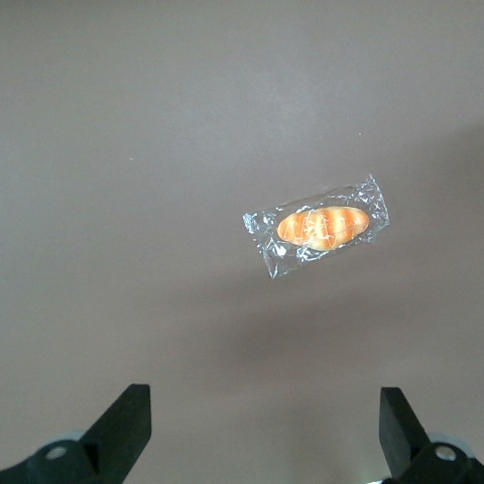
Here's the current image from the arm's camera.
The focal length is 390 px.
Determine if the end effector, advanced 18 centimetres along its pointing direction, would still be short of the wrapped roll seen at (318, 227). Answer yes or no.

Yes

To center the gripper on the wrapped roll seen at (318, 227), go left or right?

right

